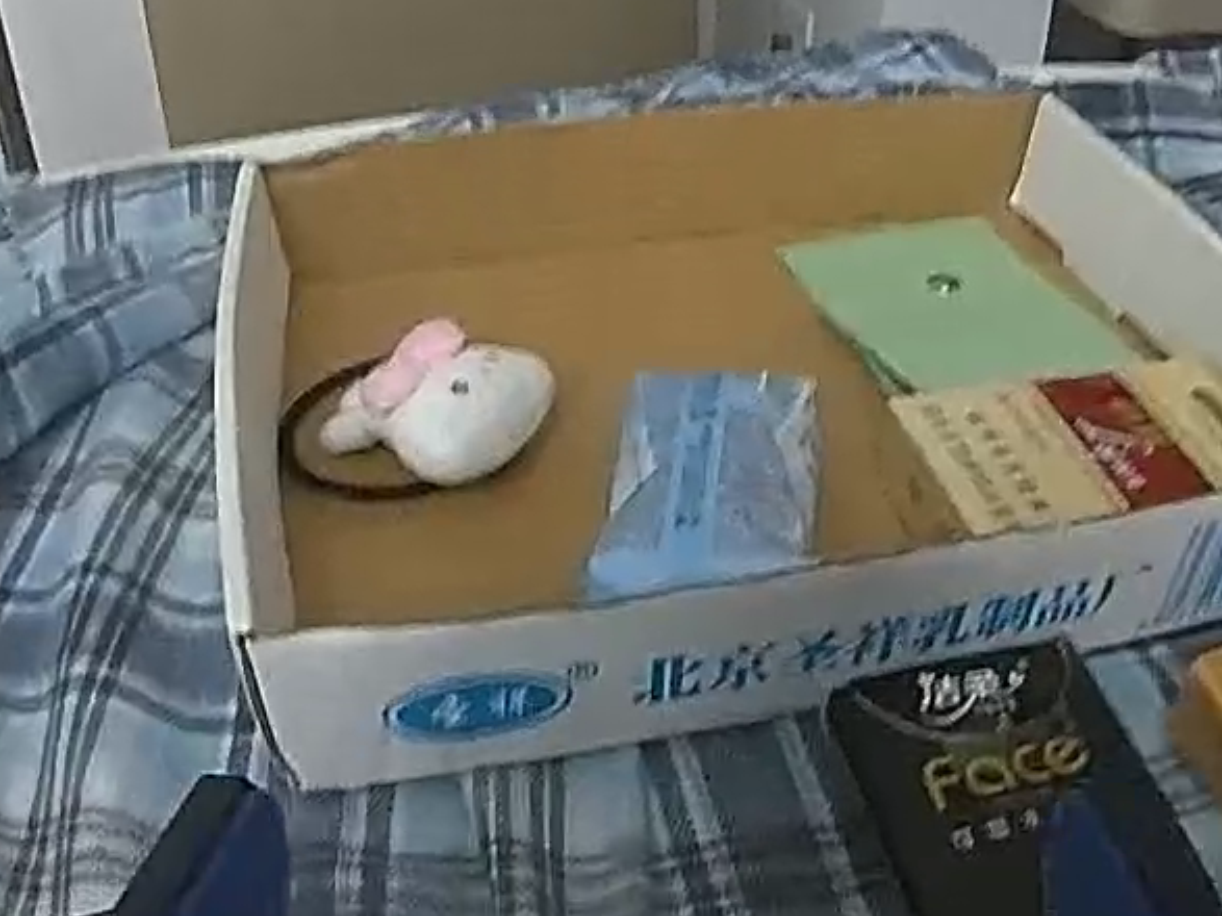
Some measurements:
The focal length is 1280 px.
Input: With the camera at the origin and axes x right, y down, z forward, what are the coordinates of the plush toy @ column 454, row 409 in centimeters?
Output: [-4.5, -1.0, 26.8]
